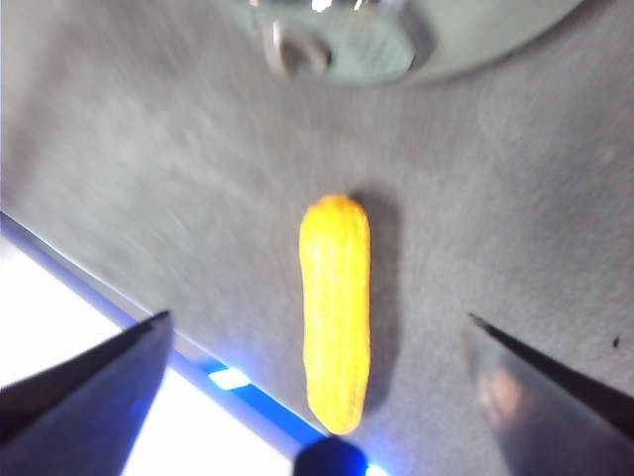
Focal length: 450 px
[request] So how far away from us is pixel (380, 451) in this picture? Write numbers in words.
[reply] twenty-seven centimetres
[request] Quick check: how far is pixel (64, 97) from pixel (104, 247)? Write numbers in words.
[reply] fifteen centimetres
[request] Estimate how far from the lens pixel (408, 100) is. Write numbers in words.
[reply] twenty-eight centimetres
